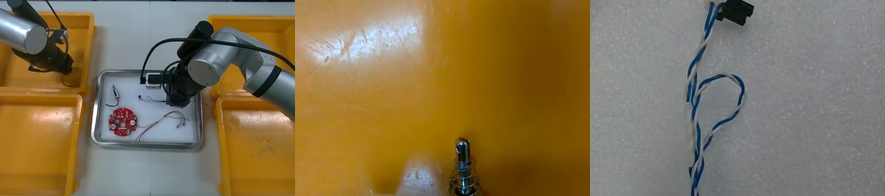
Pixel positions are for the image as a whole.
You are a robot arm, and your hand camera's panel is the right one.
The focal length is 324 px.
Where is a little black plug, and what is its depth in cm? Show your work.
Location: (736, 10)
Edges: (723, 3), (749, 16)
Apparent size = √((749 − 723)² + (16 − 3)²) = 29 px
Real size ≈ 1.0 cm
Depth = focal length × real size / apparent size = 324 × 1.0 / 29 = 11.2 cm
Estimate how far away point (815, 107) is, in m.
0.121
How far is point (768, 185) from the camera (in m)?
0.124
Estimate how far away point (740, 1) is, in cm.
11.3
